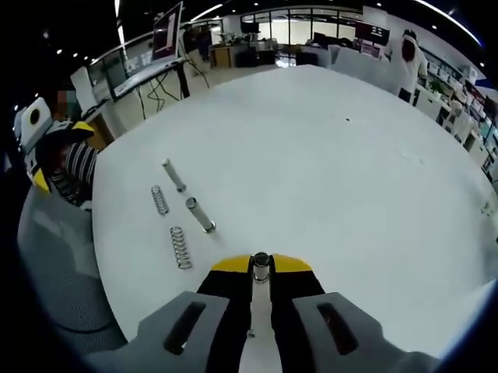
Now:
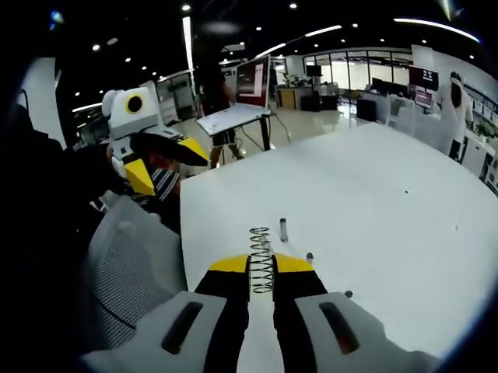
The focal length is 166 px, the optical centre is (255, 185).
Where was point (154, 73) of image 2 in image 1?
[85, 57]
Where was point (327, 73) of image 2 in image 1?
[265, 30]
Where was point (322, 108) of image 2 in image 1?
[259, 63]
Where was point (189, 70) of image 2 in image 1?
[121, 45]
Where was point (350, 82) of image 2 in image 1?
[290, 38]
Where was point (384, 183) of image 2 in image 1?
[320, 112]
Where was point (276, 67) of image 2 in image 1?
[212, 29]
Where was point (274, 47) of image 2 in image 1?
[210, 9]
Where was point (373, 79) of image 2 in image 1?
[316, 34]
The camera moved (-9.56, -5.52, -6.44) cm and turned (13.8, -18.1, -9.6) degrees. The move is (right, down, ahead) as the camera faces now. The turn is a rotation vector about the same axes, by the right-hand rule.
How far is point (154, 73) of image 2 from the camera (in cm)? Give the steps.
In image 1: (85, 57)
Lens distortion: too large to triangulate
Depth ~ 394.1 cm
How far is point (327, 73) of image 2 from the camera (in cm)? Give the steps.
In image 1: (265, 30)
Lens distortion: too large to triangulate
Depth ~ 433.2 cm
